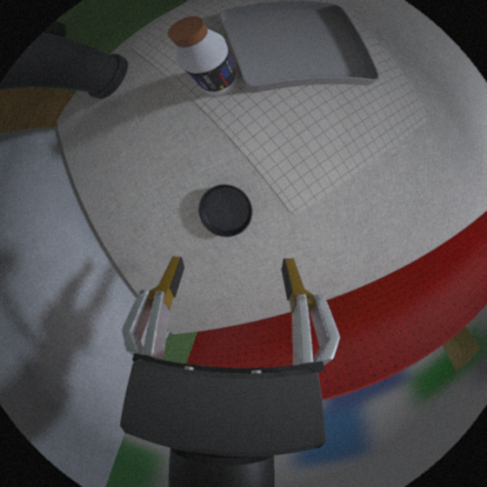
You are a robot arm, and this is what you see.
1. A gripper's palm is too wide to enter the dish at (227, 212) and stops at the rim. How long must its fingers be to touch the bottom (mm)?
11
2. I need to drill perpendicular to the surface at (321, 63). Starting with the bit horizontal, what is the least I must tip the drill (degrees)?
90
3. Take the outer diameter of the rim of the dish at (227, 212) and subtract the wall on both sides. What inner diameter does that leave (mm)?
70
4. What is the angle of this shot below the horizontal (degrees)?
64
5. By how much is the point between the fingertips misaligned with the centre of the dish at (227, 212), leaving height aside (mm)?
33
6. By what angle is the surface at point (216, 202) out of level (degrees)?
0
